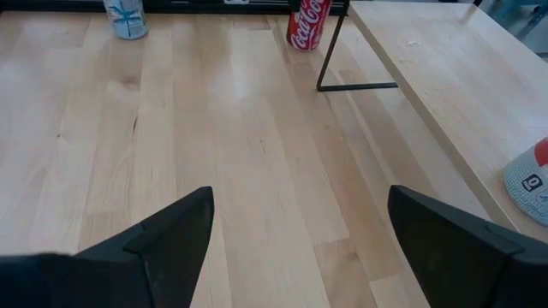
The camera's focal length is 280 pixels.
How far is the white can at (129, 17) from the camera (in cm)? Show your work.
True span: about 5.4 cm
Endpoints: (111, 21), (144, 14)
Apparent span = sqrt((144 - 111)^2 + (21 - 14)^2) = 34 px
Distance from the camera = focal length * true span / apparent span = 280 * 5.4 / 34 = 44.5 cm
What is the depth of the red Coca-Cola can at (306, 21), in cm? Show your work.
True span: about 6.0 cm
Endpoints: (290, 16), (322, 27)
Apparent span = sqrt((322 - 290)^2 + (27 - 16)^2) = 34 px
Distance from the camera = focal length * true span / apparent span = 280 * 6.0 / 34 = 49.4 cm
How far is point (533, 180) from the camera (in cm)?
17.4
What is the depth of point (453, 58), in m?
0.29
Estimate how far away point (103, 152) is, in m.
0.34
